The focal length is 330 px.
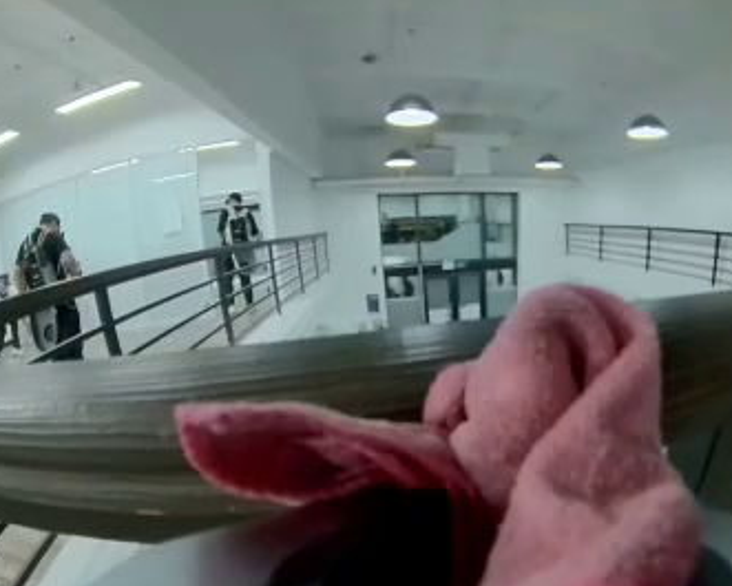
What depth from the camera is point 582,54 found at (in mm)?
3377

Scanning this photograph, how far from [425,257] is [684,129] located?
5966 millimetres

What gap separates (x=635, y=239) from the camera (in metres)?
4.727

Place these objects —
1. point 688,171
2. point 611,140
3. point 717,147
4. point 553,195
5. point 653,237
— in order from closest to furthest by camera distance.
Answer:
point 717,147
point 688,171
point 653,237
point 611,140
point 553,195

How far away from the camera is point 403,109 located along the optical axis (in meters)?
3.087

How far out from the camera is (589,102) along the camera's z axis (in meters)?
4.572

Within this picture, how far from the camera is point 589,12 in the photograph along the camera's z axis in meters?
2.578

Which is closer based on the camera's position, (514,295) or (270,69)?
(270,69)

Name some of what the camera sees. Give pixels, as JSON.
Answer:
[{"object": "curved rail", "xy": [18, 438]}]

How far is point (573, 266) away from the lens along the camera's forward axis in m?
6.912

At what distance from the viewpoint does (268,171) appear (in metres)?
4.373

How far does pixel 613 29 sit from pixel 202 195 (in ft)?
18.664

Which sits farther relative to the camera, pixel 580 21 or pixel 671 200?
pixel 671 200

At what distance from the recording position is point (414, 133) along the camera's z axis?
6.509 metres

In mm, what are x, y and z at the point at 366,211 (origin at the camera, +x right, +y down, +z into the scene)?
(-39, -1813, 7502)

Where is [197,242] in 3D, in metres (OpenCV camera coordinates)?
(-2.288, -0.681, 4.603)

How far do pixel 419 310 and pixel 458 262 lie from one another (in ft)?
5.135

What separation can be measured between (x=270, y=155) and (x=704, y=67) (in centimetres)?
601.2
